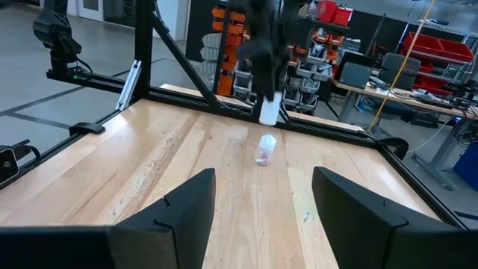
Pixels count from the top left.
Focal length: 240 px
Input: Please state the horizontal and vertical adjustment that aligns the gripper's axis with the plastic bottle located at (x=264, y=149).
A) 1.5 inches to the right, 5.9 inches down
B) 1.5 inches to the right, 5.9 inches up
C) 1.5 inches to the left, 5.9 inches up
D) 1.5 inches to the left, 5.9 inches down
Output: A)
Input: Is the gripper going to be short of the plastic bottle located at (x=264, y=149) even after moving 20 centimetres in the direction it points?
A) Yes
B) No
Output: A)
